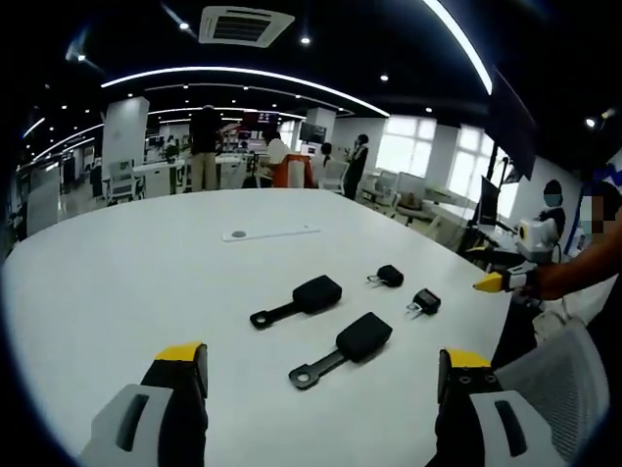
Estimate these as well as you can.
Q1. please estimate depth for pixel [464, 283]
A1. About 47.3cm.

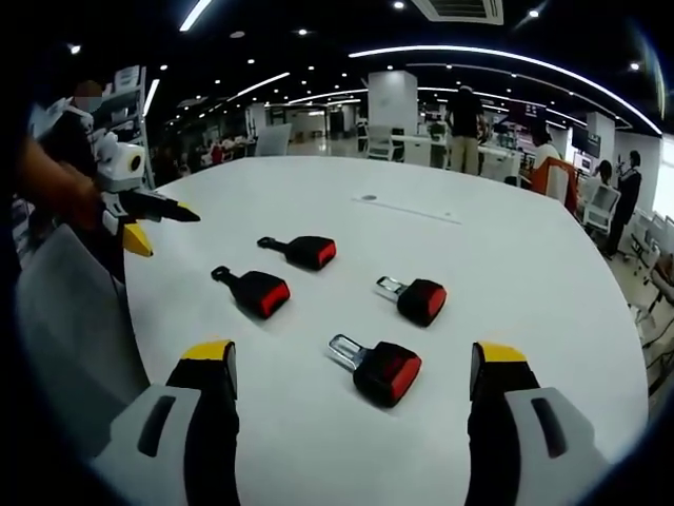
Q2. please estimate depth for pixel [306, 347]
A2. About 21.6cm.

